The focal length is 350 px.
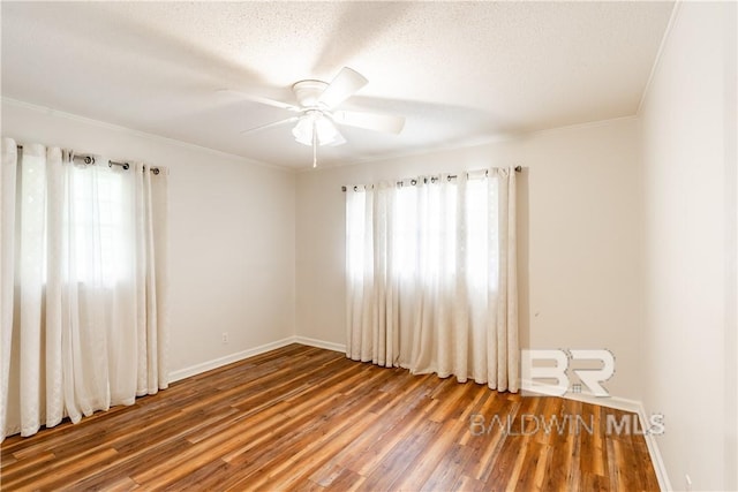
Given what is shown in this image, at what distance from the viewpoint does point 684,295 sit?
1.58m

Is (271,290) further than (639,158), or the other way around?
(271,290)

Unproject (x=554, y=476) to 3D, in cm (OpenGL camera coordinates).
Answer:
(112, -139, -210)

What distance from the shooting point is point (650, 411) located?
247cm

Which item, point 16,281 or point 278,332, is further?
point 278,332

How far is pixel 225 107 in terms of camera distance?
2703 millimetres

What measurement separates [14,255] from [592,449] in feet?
14.1

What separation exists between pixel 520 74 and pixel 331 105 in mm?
1191

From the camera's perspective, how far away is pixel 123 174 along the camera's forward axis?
124 inches

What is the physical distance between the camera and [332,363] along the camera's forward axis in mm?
4188

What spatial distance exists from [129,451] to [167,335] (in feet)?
3.96

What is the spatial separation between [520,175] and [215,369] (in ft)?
12.8

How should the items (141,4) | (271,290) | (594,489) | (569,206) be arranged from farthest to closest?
1. (271,290)
2. (569,206)
3. (594,489)
4. (141,4)

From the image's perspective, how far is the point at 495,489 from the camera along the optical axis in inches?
78.9

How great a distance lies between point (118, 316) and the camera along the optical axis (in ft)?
10.1

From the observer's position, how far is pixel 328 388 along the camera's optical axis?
3438mm

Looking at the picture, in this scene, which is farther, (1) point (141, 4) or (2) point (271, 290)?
(2) point (271, 290)

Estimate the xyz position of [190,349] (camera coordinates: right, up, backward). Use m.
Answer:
(-1.93, -1.12, -3.76)

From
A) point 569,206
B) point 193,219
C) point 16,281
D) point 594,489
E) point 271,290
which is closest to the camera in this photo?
point 594,489

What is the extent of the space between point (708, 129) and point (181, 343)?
427 centimetres

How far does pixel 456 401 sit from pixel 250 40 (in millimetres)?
3152

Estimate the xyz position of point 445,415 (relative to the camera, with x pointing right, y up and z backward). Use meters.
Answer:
(0.64, -1.41, -2.90)

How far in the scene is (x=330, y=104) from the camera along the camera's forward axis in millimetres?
2102
